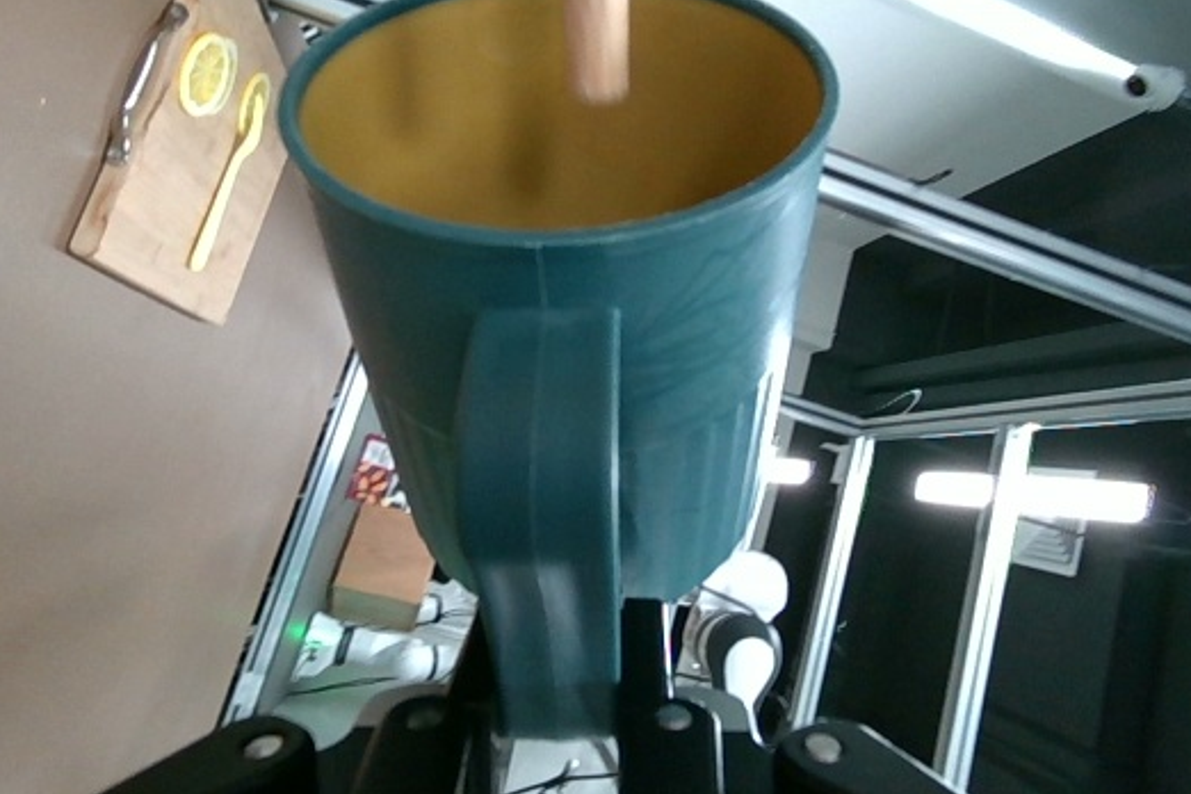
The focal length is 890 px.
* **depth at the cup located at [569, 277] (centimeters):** 10.4
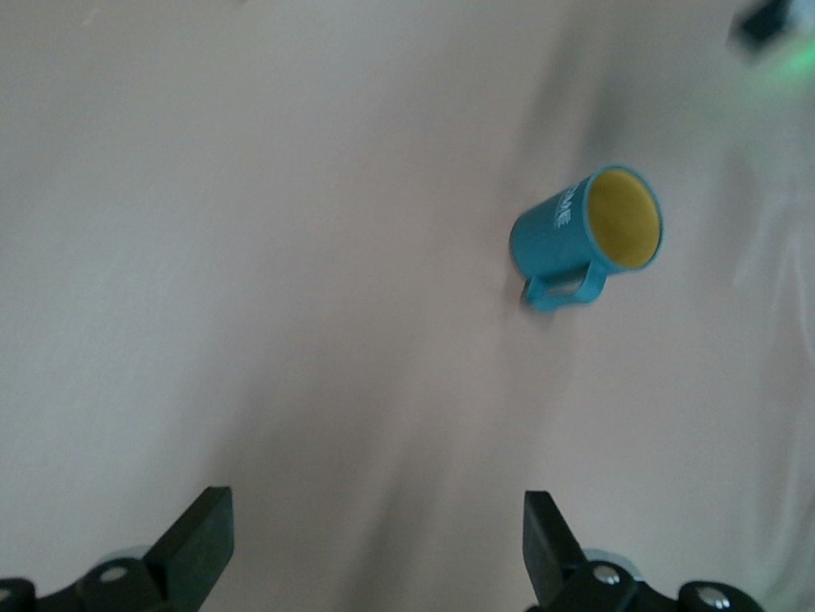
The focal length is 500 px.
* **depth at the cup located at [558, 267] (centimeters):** 38.1
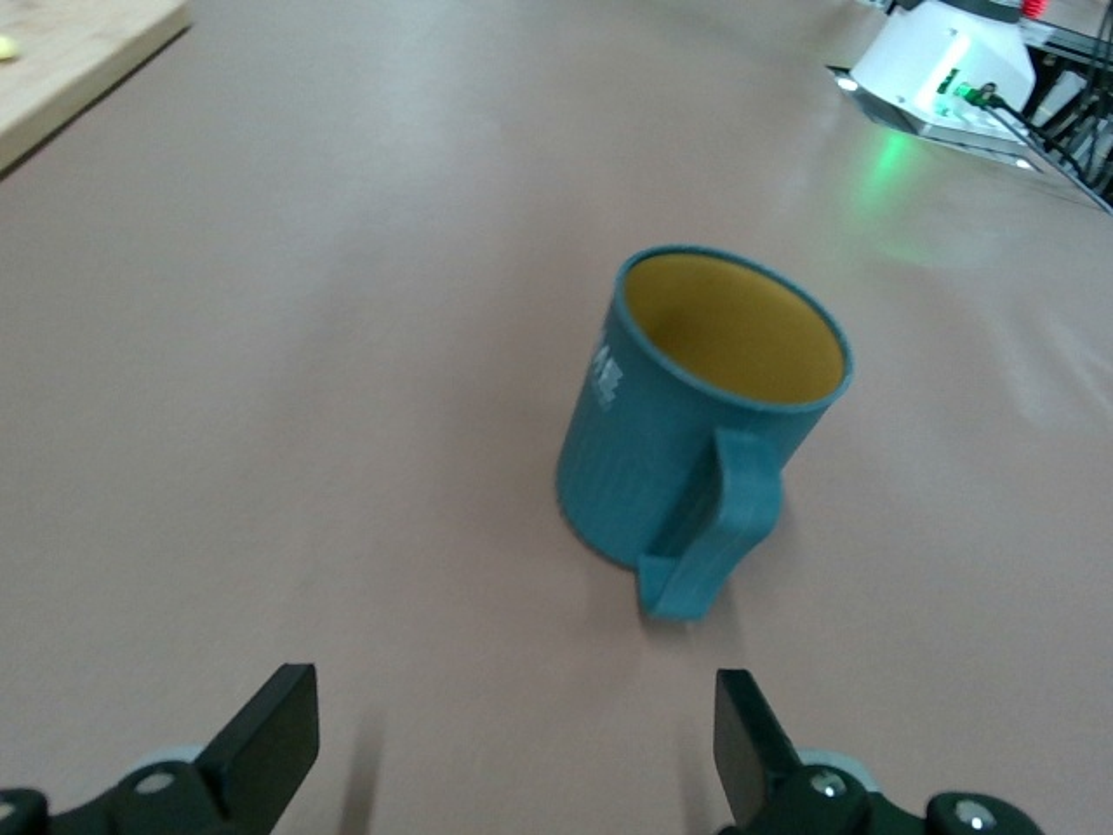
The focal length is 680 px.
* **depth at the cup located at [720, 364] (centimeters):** 26.4
